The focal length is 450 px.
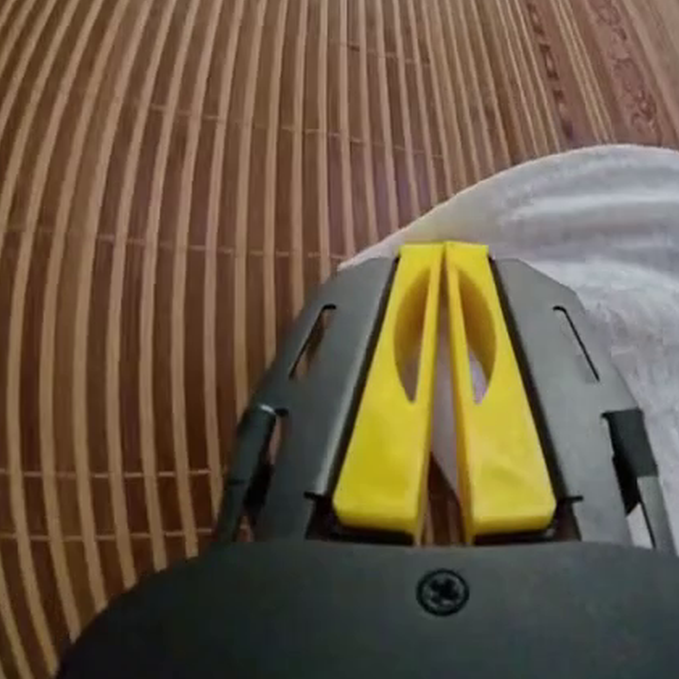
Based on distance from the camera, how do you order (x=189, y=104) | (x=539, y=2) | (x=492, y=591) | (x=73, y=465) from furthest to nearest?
1. (x=539, y=2)
2. (x=189, y=104)
3. (x=73, y=465)
4. (x=492, y=591)

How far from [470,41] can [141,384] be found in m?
0.306

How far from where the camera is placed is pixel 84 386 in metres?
0.170

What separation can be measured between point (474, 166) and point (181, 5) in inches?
7.89

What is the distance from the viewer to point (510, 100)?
0.901ft

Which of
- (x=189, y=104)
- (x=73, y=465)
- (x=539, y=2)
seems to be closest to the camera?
(x=73, y=465)

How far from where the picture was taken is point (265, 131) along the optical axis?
0.214 meters

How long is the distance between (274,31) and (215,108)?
0.067 m

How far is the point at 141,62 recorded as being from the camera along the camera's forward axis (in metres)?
0.193

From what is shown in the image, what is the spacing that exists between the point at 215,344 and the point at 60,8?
19.5 centimetres

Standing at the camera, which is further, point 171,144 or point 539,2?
point 539,2

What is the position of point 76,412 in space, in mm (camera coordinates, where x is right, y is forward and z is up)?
(-104, 167, -32)

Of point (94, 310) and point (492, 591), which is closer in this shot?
point (492, 591)

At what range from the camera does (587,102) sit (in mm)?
307

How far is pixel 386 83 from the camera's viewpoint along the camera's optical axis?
242 millimetres

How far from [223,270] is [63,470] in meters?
0.107

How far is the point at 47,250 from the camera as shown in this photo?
17.1 centimetres

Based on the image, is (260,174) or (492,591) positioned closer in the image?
(492,591)

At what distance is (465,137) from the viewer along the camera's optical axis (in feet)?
0.839

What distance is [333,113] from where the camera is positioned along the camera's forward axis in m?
0.228

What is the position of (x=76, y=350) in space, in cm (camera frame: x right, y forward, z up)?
(-10.5, 17.0, -0.8)

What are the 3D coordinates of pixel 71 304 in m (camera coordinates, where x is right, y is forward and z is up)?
(-0.110, 0.173, 0.010)

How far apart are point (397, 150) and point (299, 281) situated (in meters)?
0.097
